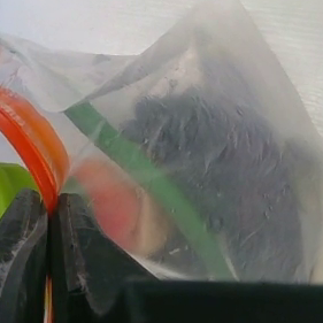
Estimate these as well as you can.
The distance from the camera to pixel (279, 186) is 380 mm.
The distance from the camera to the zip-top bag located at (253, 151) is 382 mm.
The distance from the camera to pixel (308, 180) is 381 mm.
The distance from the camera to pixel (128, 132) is 388 mm.
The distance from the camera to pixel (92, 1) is 429 mm.
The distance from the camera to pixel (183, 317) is 35 mm.
